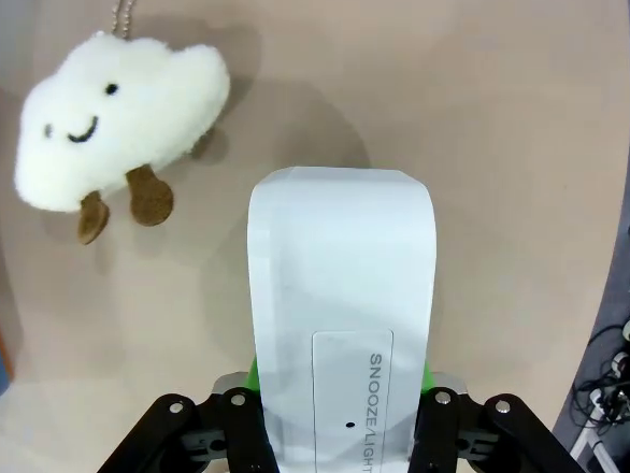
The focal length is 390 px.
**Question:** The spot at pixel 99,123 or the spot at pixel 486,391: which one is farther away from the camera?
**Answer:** The spot at pixel 486,391

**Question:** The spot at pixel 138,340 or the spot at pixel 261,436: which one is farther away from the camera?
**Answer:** The spot at pixel 138,340

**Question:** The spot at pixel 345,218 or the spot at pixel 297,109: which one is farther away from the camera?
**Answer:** The spot at pixel 297,109

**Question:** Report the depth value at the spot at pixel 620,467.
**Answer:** Roughly 1227 millimeters

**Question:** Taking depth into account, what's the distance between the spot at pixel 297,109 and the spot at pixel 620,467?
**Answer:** Roughly 2189 millimeters

